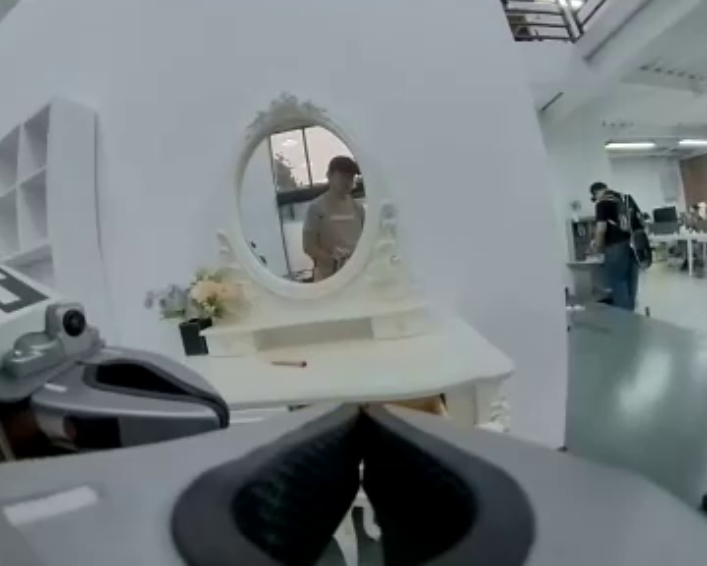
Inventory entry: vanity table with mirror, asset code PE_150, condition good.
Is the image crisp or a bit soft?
The image is a bit soft, with little fine detail.
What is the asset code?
The asset code is PE_150.
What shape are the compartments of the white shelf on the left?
The shelf's compartments are rectangular.
So how far away from us is the table at pixel x=372, y=342 in this picture? No need to be exact. Spell it out.
ninety centimetres
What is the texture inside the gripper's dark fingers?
The inside of the dark fingers looks ridged or bumpy.
